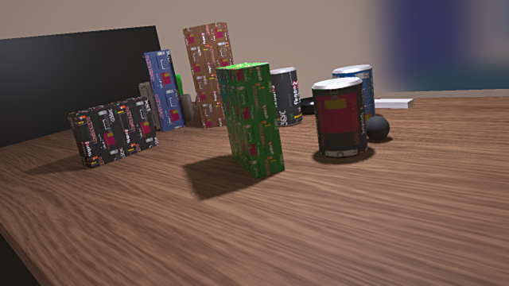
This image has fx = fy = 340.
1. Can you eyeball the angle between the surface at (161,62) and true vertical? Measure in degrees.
0
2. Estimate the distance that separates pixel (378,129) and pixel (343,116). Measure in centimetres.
8.9
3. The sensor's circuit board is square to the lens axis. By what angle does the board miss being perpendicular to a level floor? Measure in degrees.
16
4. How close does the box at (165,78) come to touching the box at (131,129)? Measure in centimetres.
10.8
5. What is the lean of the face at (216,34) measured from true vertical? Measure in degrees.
1
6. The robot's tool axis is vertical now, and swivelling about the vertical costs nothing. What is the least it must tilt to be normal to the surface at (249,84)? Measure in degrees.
90
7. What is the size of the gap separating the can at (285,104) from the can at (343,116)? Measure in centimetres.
18.5
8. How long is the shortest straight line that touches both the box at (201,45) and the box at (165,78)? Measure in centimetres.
6.9
